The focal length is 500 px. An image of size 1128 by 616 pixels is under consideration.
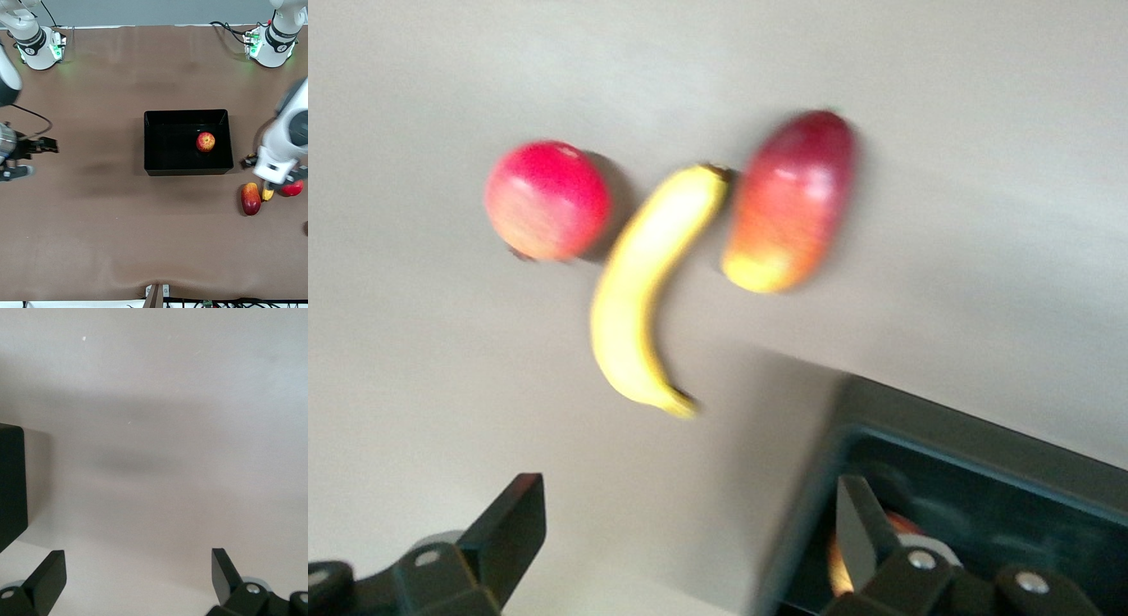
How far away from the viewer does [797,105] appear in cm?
33.1

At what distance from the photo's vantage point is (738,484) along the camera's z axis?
0.416 meters

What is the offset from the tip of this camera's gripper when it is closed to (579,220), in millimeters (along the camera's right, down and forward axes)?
(-83, -123, 159)

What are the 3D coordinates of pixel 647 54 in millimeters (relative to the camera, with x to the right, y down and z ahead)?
(-51, -178, 341)

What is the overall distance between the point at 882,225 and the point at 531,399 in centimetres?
32.1

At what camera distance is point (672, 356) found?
0.397 metres

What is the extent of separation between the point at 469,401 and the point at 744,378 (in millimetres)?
254

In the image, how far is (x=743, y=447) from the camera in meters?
0.406

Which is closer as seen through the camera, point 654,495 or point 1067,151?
point 1067,151

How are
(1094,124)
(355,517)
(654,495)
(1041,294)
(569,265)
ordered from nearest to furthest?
(1094,124) → (1041,294) → (569,265) → (654,495) → (355,517)

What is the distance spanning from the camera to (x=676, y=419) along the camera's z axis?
411 millimetres

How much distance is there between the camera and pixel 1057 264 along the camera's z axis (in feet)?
1.074

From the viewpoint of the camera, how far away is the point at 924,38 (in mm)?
308

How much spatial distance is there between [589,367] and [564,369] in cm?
2.2

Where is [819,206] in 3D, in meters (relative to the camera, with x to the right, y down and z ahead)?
(0.057, -0.064, 0.295)

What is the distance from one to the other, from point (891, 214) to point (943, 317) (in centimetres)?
8.2

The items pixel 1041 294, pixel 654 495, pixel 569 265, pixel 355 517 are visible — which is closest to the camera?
pixel 1041 294

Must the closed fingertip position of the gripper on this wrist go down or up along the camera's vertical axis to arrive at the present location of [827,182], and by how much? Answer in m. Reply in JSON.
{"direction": "up", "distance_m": 0.139}

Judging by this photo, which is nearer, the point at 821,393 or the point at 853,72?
the point at 853,72

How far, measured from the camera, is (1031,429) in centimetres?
36.0

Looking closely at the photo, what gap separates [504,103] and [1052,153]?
1.247ft

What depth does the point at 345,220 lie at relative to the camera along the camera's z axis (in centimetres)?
41.9

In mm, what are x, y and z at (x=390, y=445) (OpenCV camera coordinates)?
(-320, 127, 476)

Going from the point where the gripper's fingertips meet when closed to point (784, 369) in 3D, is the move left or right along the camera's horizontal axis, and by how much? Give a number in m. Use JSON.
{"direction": "right", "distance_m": 0.059}

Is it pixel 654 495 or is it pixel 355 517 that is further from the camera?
pixel 355 517

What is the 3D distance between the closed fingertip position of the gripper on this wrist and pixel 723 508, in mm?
282

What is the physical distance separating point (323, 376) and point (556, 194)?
34.4 cm
